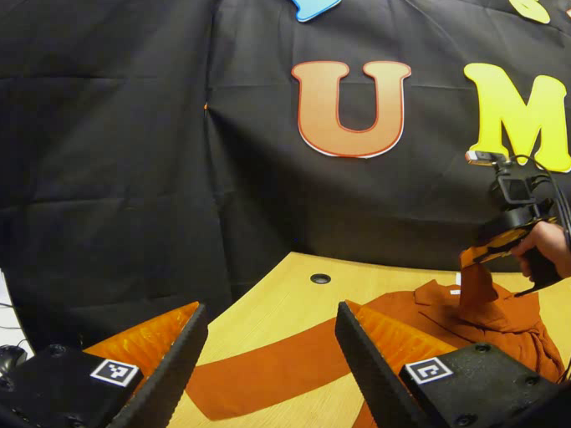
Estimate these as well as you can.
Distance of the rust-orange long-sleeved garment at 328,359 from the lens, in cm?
~37.4 centimetres

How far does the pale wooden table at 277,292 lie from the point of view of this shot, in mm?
~607 millimetres

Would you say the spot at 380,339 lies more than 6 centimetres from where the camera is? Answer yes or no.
Yes

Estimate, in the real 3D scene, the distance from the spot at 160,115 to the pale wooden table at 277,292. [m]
~0.632 metres

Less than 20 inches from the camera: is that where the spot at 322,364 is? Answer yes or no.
Yes

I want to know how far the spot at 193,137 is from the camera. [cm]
~75.1 centimetres

